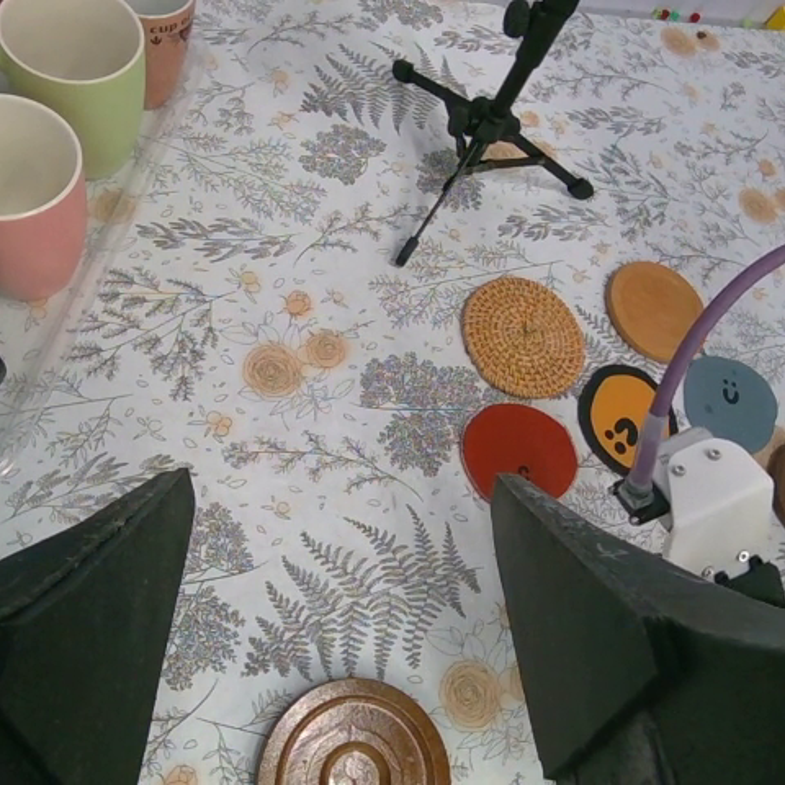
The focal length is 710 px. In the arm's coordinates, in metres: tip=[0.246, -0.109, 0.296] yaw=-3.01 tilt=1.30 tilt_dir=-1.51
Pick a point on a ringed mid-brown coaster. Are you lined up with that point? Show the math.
Ringed mid-brown coaster: at (354, 736)
Where the gripper would land if lowered vertically: (223, 630)
Gap right in the image ≈ 0.076 m
Gap up in the image ≈ -0.056 m
Image right, in the arm's axes = (cos(yaw), sin(yaw)) = (cos(-3.01), sin(-3.01)) = (-0.991, -0.131)
Image up, in the arm's axes = (-sin(yaw), cos(yaw)) = (0.131, -0.991)
Move = gap right * image right + gap up * image up = 0.076 * (-0.991, -0.131) + (-0.056) * (0.131, -0.991) = (-0.083, 0.046) m
New position = tip + move = (0.246, -0.109) + (-0.083, 0.046) = (0.163, -0.063) m
Length of the move = sqrt((-0.083)^2 + 0.046^2) = 0.095 m
Lined up (within 0.02 m)? 0.095 >= 0.02, so no
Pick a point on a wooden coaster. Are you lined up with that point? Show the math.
Wooden coaster: at (522, 336)
Where the gripper would land if lowered vertically: (223, 630)
Gap right in the image ≈ 0.205 m
Gap up in the image ≈ 0.214 m
Image right, in the arm's axes = (cos(yaw), sin(yaw)) = (cos(-3.01), sin(-3.01)) = (-0.991, -0.131)
Image up, in the arm's axes = (-sin(yaw), cos(yaw)) = (0.131, -0.991)
Move = gap right * image right + gap up * image up = 0.205 * (-0.991, -0.131) + 0.214 * (0.131, -0.991) = (-0.175, -0.239) m
New position = tip + move = (0.246, -0.109) + (-0.175, -0.239) = (0.071, -0.348) m
Length of the move = sqrt((-0.175)^2 + (-0.239)^2) = 0.296 m
Lined up (within 0.02 m)? 0.296 >= 0.02, so no
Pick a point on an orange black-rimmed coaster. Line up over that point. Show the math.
Orange black-rimmed coaster: at (517, 442)
Where the gripper would land if lowered vertically: (223, 630)
Gap right in the image ≈ 0.195 m
Gap up in the image ≈ 0.131 m
Image right, in the arm's axes = (cos(yaw), sin(yaw)) = (cos(-3.01), sin(-3.01)) = (-0.991, -0.131)
Image up, in the arm's axes = (-sin(yaw), cos(yaw)) = (0.131, -0.991)
Move = gap right * image right + gap up * image up = 0.195 * (-0.991, -0.131) + 0.131 * (0.131, -0.991) = (-0.176, -0.155) m
New position = tip + move = (0.246, -0.109) + (-0.176, -0.155) = (0.070, -0.264) m
Length of the move = sqrt((-0.176)^2 + (-0.155)^2) = 0.235 m
Lined up already (within 0.02 m)? 0.235 >= 0.02, so no
